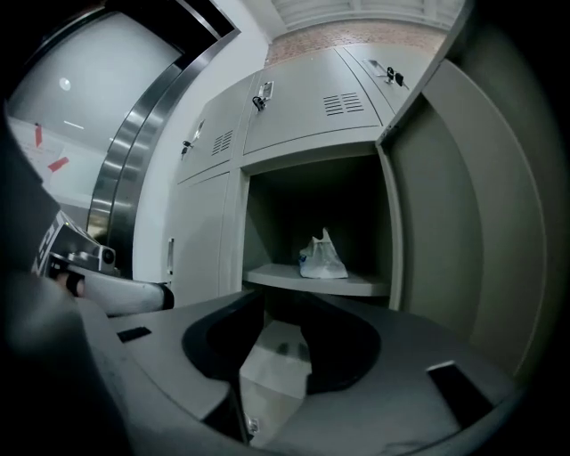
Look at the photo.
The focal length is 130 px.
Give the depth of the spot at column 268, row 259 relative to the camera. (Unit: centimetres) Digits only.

40.8

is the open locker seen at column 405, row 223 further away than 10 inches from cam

no

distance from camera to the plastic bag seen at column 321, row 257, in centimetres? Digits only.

24.2

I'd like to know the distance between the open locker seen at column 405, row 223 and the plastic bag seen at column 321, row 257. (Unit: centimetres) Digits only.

15.0

